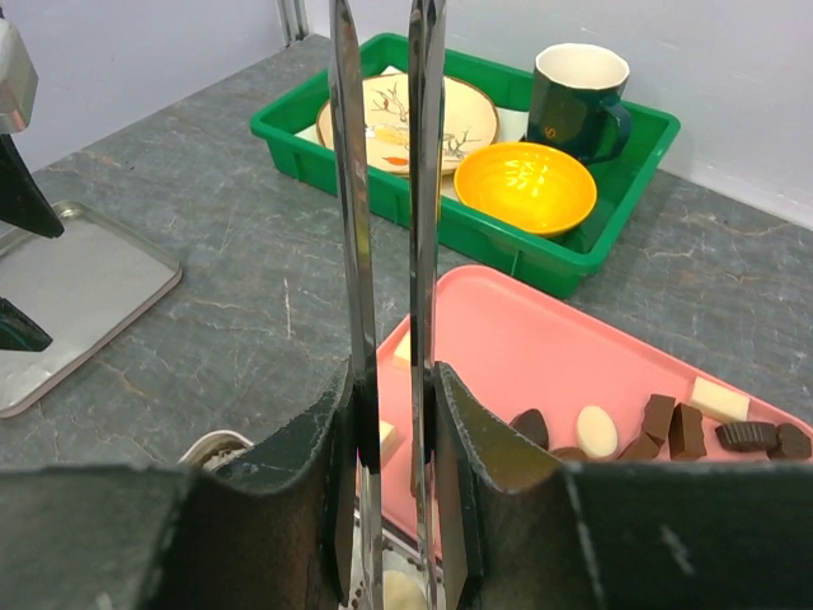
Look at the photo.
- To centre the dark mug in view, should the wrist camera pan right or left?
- right
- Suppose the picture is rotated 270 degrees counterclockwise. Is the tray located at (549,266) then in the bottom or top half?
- bottom
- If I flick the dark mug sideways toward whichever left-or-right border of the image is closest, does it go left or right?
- right
